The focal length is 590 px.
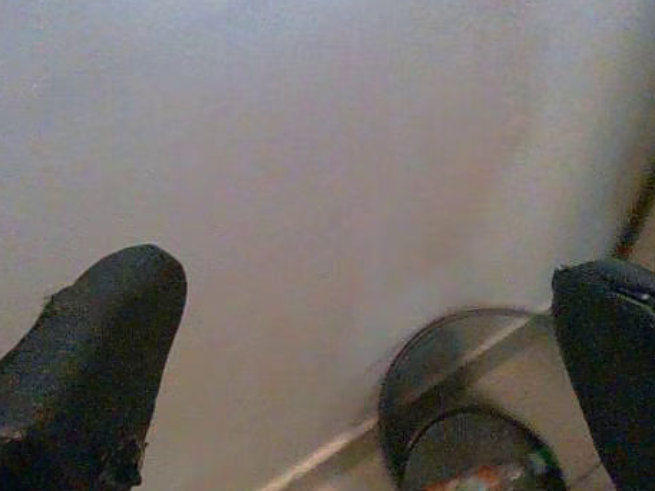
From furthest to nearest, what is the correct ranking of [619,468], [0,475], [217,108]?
[217,108] → [619,468] → [0,475]

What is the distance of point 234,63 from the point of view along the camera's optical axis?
10.98 inches

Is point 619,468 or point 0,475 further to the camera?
point 619,468

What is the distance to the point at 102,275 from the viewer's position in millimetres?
86

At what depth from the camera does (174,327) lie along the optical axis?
0.100 metres

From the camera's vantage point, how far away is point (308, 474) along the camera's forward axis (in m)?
0.703

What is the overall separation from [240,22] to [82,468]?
0.237m

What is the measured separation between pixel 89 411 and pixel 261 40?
24.3 centimetres

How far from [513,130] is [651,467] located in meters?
0.426

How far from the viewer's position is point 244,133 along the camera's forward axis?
312 millimetres

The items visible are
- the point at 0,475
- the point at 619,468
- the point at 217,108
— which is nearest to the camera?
the point at 0,475

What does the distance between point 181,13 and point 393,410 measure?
1.816 feet

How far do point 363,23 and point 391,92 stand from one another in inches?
2.32

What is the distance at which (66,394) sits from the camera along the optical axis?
2.51 inches

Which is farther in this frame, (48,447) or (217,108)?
(217,108)

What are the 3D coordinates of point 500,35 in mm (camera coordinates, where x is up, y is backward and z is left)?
(140, -384, -115)

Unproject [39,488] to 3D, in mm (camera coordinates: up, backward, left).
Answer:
(-26, -61, 30)

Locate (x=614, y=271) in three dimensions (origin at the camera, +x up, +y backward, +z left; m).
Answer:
(-0.004, -0.091, -0.045)

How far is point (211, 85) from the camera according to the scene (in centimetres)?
27.9

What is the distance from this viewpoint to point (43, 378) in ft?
0.211

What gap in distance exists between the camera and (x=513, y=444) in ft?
2.563
